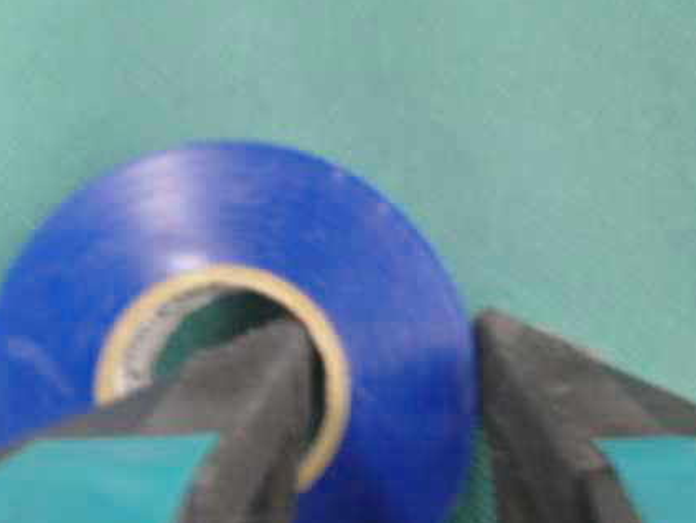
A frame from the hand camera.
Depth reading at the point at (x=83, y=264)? Close to 13.4 cm.
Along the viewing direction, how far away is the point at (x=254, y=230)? It's roughly 13.8 cm from the lens.
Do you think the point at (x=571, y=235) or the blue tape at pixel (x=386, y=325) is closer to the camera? The blue tape at pixel (x=386, y=325), I think.
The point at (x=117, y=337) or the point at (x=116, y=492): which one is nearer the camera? the point at (x=116, y=492)
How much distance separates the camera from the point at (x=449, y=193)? Looks like 16.2 cm.
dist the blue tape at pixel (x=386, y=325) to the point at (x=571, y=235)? 4.2 cm
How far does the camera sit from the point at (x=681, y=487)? It's about 9.4 cm away.
